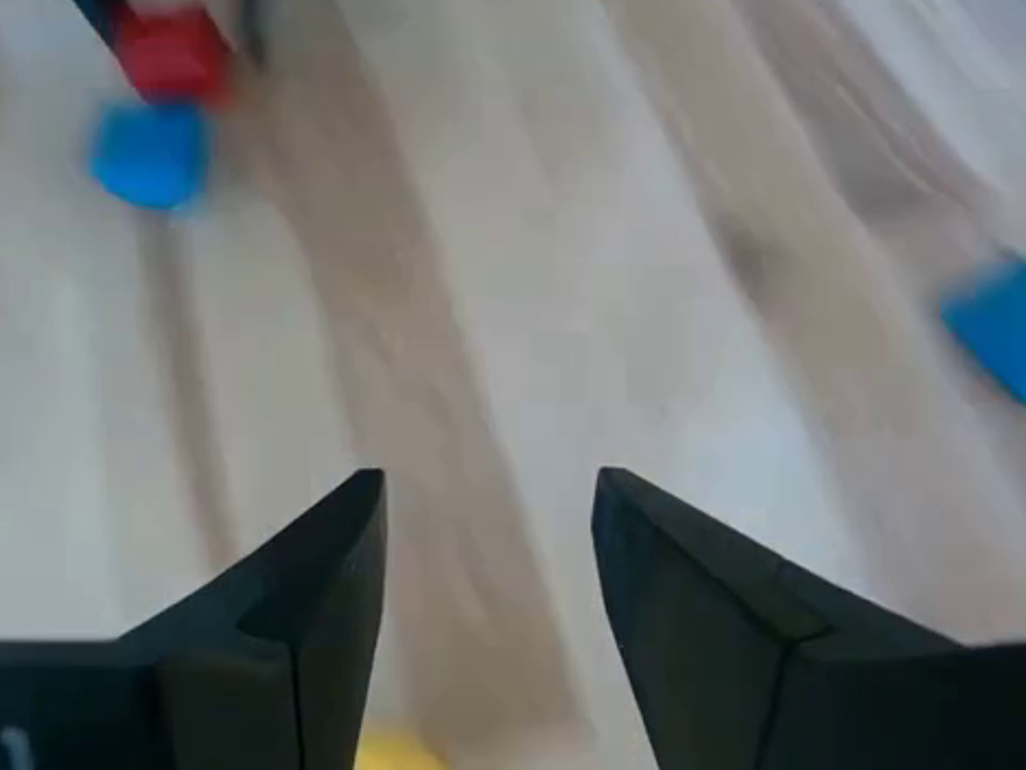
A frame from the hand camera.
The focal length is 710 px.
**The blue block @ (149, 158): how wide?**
Maybe 42 millimetres.

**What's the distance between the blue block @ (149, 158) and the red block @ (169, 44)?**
Somewhere around 46 millimetres.

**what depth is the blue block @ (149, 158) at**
I'd estimate 256 millimetres.

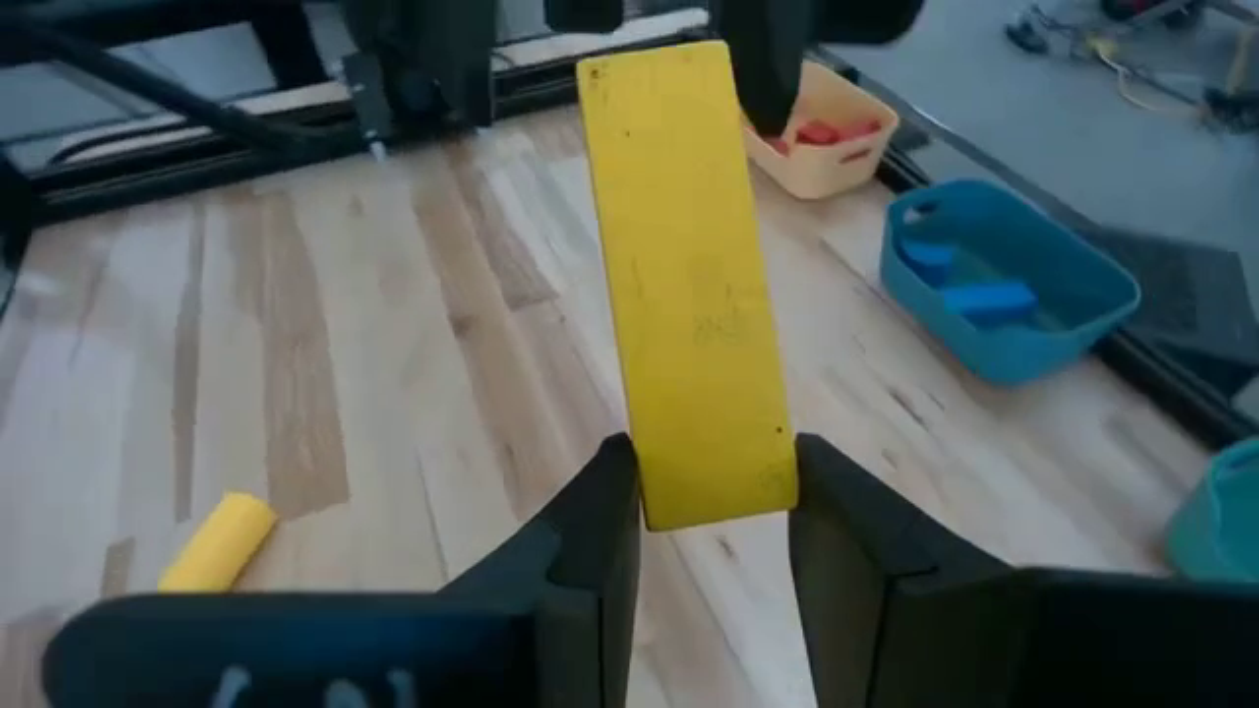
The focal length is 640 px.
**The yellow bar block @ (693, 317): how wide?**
Maybe 25 millimetres.

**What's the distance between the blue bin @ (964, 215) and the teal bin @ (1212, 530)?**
Somewhere around 270 millimetres.

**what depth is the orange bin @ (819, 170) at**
I'd estimate 540 millimetres.

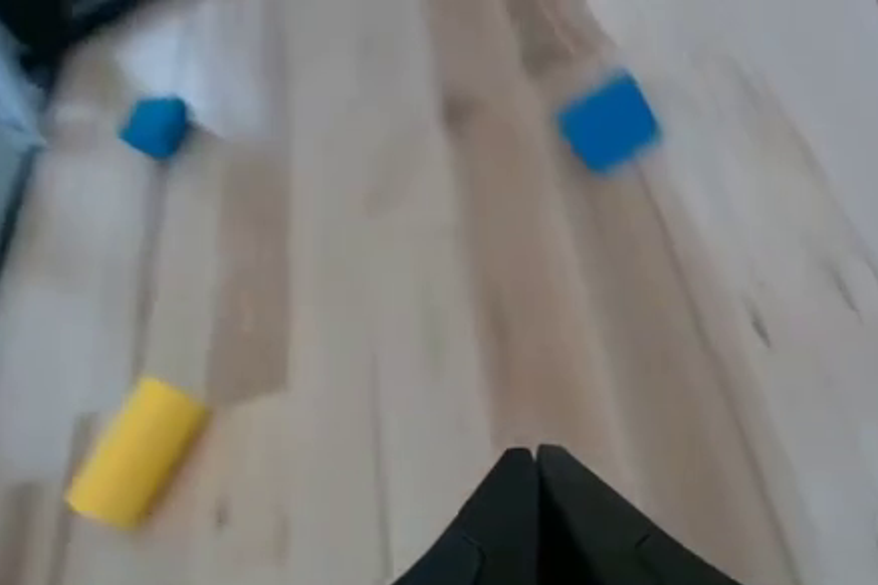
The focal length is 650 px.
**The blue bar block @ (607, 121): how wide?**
Maybe 32 millimetres.

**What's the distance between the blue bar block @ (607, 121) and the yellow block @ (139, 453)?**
Somewhere around 235 millimetres.

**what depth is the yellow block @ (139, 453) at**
I'd estimate 272 millimetres.

